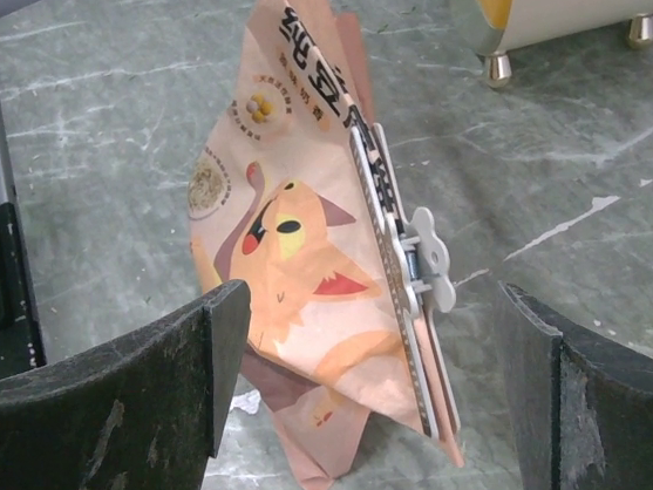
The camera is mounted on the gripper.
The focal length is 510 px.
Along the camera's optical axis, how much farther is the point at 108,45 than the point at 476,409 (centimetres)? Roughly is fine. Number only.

22

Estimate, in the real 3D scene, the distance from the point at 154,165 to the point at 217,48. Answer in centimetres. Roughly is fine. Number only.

14

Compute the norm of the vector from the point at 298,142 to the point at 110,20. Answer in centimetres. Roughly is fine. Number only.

37

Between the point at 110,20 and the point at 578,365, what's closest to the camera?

point at 578,365

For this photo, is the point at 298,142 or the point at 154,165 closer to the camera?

point at 298,142

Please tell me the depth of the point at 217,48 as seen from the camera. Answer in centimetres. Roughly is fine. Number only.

50

